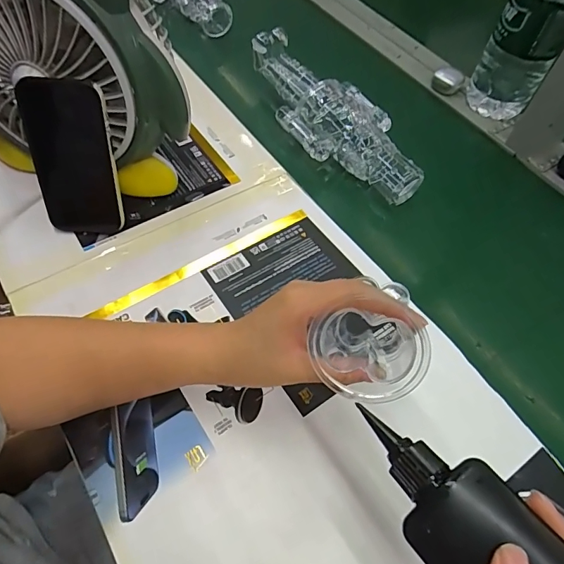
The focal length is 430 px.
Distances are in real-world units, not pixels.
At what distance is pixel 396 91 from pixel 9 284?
642 millimetres

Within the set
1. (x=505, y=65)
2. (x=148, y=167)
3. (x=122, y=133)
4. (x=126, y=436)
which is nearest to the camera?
(x=126, y=436)

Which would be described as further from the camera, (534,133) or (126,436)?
(534,133)

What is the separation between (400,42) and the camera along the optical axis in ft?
2.407

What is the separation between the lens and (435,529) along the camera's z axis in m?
0.206

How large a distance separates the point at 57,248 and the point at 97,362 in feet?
0.627

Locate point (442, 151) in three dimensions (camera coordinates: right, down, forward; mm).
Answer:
(287, -233, 765)

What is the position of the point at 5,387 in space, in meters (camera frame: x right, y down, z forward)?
(-0.205, 0.078, 0.317)

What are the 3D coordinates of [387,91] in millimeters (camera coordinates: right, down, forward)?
(181, -326, 731)

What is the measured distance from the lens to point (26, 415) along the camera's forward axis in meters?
0.329

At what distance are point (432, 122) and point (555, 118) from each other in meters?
0.230

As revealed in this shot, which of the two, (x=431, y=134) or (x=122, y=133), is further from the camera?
(x=431, y=134)

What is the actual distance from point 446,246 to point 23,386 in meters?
0.793

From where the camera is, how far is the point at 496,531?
19.8 cm

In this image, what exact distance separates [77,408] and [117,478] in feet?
0.211

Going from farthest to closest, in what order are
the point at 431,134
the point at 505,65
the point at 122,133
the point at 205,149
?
1. the point at 431,134
2. the point at 505,65
3. the point at 205,149
4. the point at 122,133

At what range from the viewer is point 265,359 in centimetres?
29.0

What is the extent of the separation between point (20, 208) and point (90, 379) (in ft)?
0.847

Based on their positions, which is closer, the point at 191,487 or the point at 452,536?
the point at 452,536

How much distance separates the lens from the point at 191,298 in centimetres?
42.9

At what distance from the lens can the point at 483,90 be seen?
2.139 ft

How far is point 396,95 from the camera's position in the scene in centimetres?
73.2

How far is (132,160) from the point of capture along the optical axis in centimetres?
46.4
